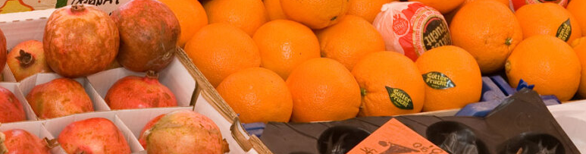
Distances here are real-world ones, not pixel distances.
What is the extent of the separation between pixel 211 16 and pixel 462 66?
0.74 meters

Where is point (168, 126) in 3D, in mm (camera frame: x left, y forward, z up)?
(212, 1466, -84)

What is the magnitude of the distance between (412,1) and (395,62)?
15.3 inches

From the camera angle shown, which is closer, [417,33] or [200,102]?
[200,102]

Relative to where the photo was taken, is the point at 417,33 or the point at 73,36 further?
the point at 417,33

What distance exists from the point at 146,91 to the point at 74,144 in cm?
27

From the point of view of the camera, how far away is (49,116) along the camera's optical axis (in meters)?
1.73

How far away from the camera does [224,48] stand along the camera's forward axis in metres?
2.24

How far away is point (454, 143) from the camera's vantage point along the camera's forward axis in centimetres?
216

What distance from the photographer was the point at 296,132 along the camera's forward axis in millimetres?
2045

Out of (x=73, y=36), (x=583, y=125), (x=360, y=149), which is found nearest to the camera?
(x=73, y=36)

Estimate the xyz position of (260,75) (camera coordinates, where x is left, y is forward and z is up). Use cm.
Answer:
(8, 213, 0)

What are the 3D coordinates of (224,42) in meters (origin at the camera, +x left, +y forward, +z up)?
(0.18, 2.24, 0.09)

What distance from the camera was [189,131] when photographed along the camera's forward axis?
145 cm

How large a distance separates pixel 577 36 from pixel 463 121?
78 cm

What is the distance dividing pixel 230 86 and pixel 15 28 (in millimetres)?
525

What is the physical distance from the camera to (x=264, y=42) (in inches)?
92.9

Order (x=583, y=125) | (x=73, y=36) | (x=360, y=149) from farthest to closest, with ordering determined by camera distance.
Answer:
(x=583, y=125)
(x=360, y=149)
(x=73, y=36)

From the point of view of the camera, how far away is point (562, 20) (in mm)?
2648

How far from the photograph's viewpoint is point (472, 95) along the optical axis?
235 cm

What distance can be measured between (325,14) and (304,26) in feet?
0.26

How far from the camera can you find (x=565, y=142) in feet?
6.94

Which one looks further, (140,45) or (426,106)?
(426,106)
